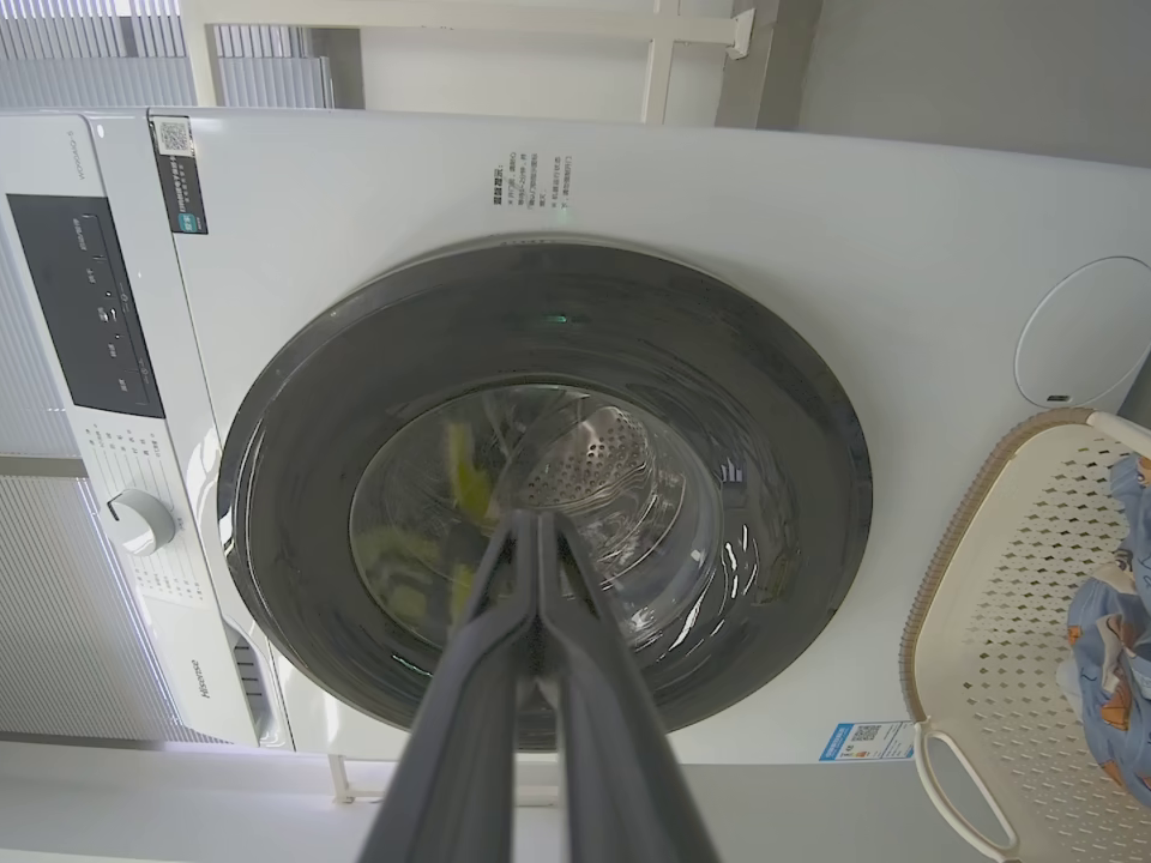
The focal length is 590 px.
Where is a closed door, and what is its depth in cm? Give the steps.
Pixel: (783, 397)
Endpoints: (215, 483), (871, 483)
Size in pixels = 871 - 215 = 656 px
Real size: about 44.8 cm
Depth = focal length * real size / size in pixels = 590 * 44.8 / 656 = 40.3 cm
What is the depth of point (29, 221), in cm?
37.0
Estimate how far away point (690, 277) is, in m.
0.33
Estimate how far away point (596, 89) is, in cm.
121.0
